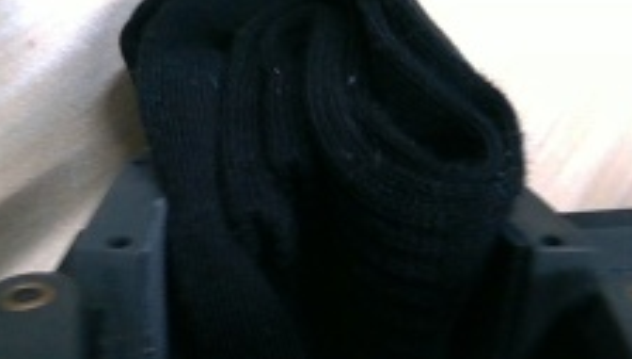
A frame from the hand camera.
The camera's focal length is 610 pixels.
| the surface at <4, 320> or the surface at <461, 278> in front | The surface at <4, 320> |
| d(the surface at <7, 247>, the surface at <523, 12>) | 162 millimetres |
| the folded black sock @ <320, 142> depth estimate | 83 millimetres |
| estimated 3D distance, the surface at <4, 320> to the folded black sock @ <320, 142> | 44 millimetres |
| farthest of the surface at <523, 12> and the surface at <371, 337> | The surface at <523, 12> |
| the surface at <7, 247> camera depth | 94 millimetres |
